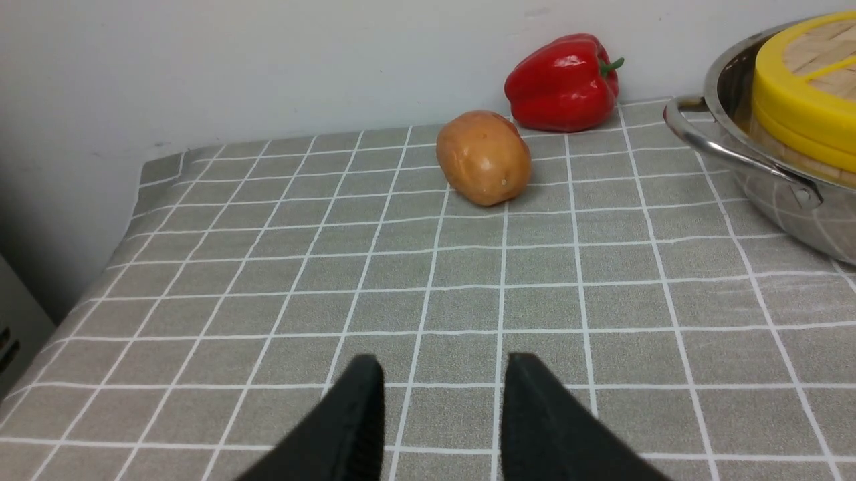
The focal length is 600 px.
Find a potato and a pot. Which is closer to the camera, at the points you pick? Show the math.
Potato: at (484, 157), depth ~ 41.0 cm
Pot: at (769, 180), depth ~ 32.8 cm
Depths: 32.8 < 41.0
Closer: pot
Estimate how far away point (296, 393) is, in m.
0.328
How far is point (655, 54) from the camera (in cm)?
51.9
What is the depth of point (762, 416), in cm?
27.7
